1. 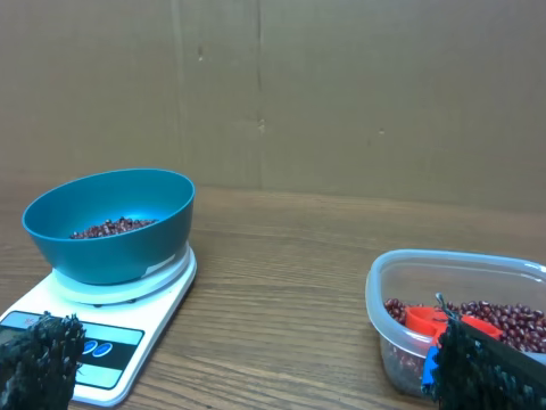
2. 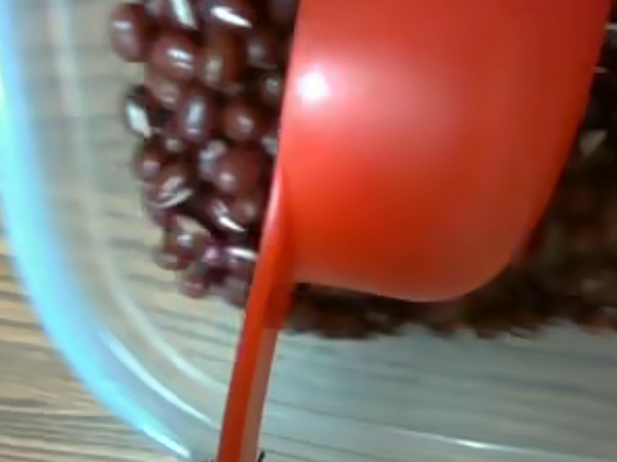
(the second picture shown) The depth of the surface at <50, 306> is 18.3 centimetres.
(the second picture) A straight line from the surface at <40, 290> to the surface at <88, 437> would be 5.1 centimetres long.
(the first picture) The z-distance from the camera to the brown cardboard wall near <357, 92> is 55.4 centimetres.
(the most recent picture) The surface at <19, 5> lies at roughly 15.2 centimetres from the camera.
